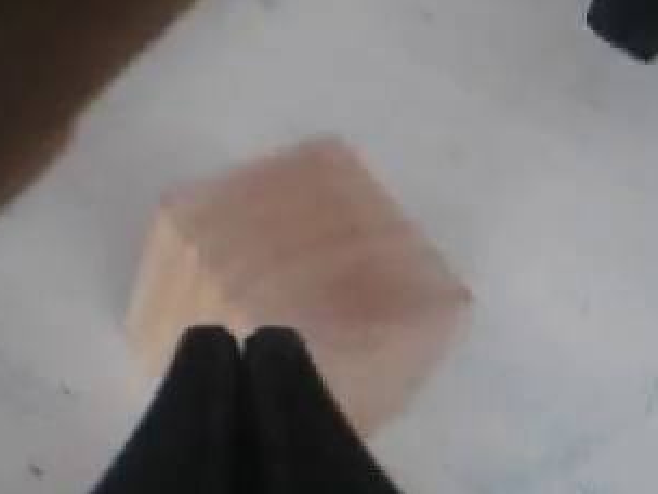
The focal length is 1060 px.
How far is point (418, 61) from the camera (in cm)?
42.2
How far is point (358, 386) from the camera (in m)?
0.26
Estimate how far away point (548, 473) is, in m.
0.30
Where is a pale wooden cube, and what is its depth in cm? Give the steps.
Location: (295, 243)
Opposite edges: (151, 230), (464, 318)
Size in the image = sqrt((464 - 151)**2 + (318 - 230)**2) = 325 px
Physical size ~ 8.1 cm
Depth = focal length * physical size / size in the image = 1060 * 8.1 / 325 = 26.4 cm
